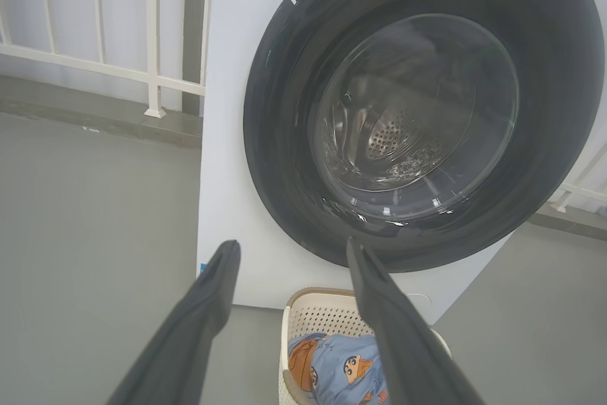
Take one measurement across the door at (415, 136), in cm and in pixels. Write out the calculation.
True span ≈ 45.4 cm
Endpoints: (243, 136), (587, 136)
Span in the image = 587 - 243 = 344 px
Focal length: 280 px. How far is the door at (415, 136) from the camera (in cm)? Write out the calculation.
Distance from the camera = focal length · true span / span in the image = 280 · 45.4 / 344 = 37.0 cm
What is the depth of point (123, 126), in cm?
106.5
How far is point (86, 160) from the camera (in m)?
0.884
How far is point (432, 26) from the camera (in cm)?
33.0
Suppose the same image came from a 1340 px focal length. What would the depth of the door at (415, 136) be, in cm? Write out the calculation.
Distance from the camera = focal length · true span / span in the image = 1340 · 45.4 / 344 = 176.8 cm
